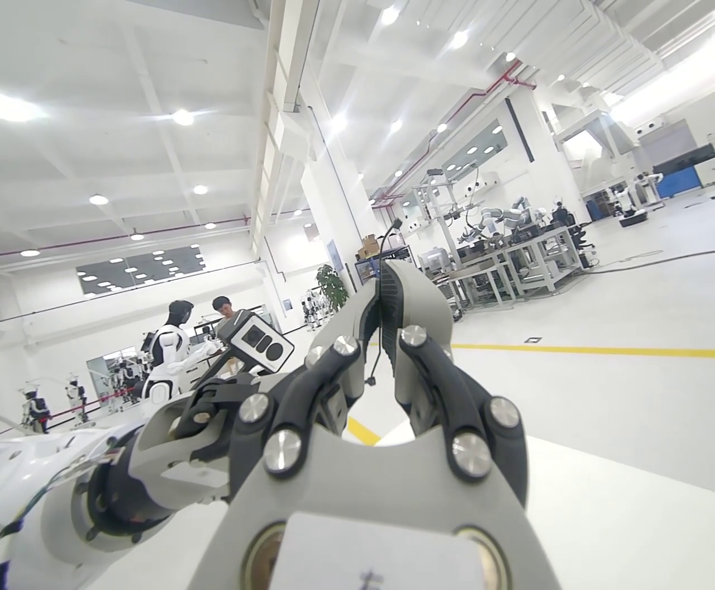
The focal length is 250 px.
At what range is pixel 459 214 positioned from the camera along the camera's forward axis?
466.0 cm

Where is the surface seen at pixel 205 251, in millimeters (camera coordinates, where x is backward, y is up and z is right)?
(-8472, 857, -5911)

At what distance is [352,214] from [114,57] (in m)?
5.46

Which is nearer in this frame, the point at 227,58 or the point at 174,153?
the point at 227,58

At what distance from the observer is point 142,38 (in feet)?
15.75

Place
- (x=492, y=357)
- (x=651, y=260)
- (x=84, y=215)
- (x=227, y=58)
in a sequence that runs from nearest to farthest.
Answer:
(x=492, y=357) < (x=651, y=260) < (x=227, y=58) < (x=84, y=215)

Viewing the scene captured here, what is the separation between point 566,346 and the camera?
2.03 meters

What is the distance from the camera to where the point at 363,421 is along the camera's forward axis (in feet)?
6.65

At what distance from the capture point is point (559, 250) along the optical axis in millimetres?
4130

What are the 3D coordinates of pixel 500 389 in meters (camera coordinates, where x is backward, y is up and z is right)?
(-1.791, -0.819, 0.874)

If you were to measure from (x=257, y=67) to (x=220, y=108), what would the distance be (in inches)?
56.74

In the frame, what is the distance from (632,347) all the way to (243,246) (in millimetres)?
9975

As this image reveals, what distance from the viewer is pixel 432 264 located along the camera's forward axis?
4.65 meters

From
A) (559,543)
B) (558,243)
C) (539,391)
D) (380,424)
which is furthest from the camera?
(558,243)

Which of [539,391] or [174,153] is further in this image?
[174,153]

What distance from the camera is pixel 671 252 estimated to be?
3332 mm

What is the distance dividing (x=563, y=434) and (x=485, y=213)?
2.91 metres

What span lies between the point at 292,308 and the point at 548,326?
24.200ft

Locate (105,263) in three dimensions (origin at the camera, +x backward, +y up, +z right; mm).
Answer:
(-7356, 379, -8064)

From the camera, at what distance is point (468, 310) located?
4325 millimetres

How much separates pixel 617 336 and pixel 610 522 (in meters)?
2.30

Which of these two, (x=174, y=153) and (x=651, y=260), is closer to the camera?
(x=651, y=260)

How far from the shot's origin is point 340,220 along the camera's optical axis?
606.7 centimetres
